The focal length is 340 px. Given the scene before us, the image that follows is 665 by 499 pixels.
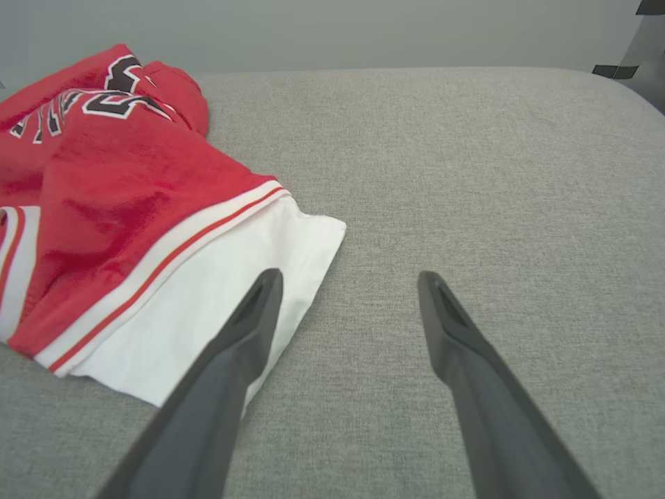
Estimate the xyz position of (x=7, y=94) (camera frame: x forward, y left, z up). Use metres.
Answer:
(0.389, 0.386, 0.184)

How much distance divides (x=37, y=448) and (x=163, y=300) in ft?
0.282

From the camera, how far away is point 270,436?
152 mm

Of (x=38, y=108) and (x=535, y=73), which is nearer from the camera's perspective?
(x=38, y=108)

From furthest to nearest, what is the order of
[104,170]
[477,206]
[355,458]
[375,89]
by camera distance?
[375,89] → [477,206] → [104,170] → [355,458]

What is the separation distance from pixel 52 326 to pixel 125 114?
0.119 metres

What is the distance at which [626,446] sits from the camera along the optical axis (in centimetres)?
14.2

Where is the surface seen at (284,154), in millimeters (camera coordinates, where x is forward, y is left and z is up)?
(268, 38, 75)

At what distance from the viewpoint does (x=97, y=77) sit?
25.7 cm

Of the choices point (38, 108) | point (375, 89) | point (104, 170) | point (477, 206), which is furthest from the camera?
point (375, 89)

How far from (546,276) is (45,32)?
0.859m

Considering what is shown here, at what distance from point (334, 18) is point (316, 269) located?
1.620ft

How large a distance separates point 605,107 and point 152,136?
39.2 centimetres

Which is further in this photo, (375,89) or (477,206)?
(375,89)

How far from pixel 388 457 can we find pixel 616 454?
100 millimetres

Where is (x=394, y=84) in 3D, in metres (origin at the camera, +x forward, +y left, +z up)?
(0.353, -0.065, 0.174)

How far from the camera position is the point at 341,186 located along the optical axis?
0.242 metres

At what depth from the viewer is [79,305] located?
0.171 m

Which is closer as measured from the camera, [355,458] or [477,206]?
[355,458]

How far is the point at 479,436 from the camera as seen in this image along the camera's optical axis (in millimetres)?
65

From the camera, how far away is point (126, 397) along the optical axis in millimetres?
165

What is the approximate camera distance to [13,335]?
158 millimetres

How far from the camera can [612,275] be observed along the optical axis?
7.52 inches
